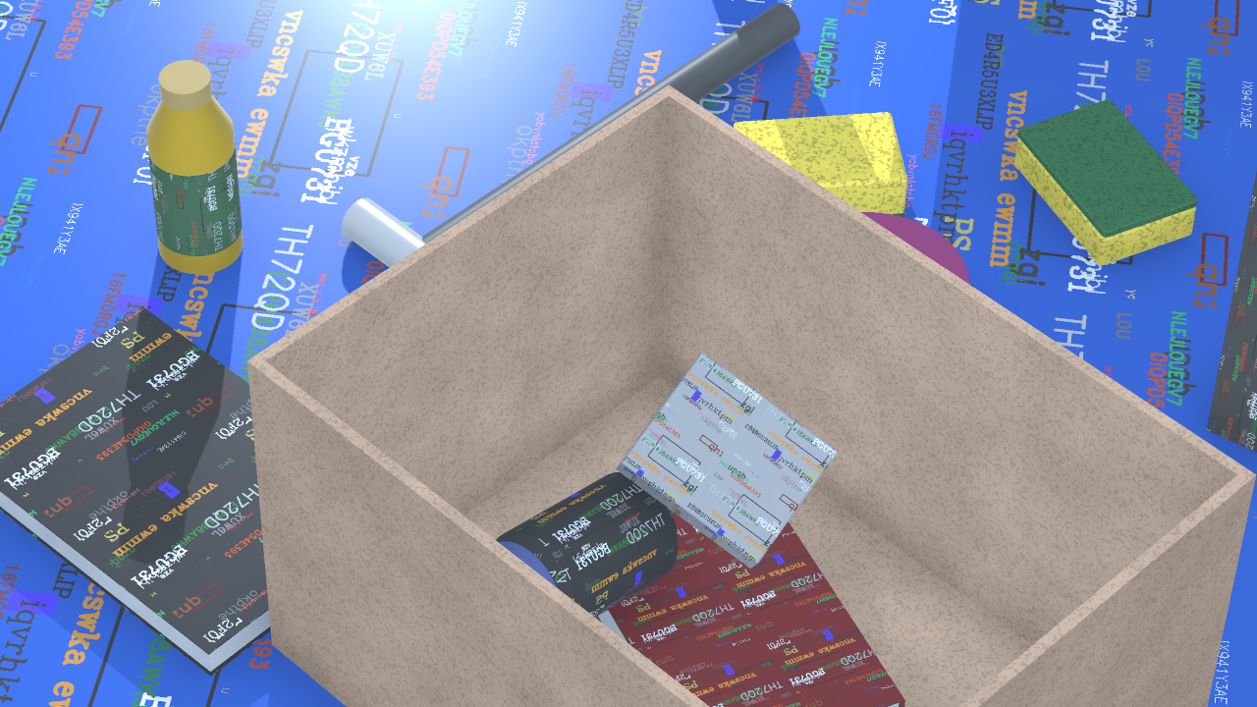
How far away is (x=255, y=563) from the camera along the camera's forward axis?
1927mm

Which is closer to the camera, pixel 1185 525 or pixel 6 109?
pixel 1185 525

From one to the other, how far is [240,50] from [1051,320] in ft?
1.817

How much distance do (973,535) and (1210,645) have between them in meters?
0.164

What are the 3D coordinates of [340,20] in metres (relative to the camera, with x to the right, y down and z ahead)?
(-0.187, -0.216, 2.280)

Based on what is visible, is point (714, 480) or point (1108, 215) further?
point (1108, 215)

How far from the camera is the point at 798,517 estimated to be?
197.8cm

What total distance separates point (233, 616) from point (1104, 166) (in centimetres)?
61.6

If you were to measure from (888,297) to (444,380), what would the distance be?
24.2 centimetres

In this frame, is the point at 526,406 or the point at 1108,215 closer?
the point at 526,406

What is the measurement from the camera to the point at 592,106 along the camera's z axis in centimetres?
222.4

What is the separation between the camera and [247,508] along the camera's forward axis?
195.5 centimetres

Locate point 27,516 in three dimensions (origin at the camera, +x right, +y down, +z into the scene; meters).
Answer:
(-0.335, 0.091, 1.959)

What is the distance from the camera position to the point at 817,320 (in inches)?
75.06

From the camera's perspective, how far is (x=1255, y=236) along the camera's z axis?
6.296 feet

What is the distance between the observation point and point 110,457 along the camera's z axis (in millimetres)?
1981

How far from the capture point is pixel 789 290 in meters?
1.911
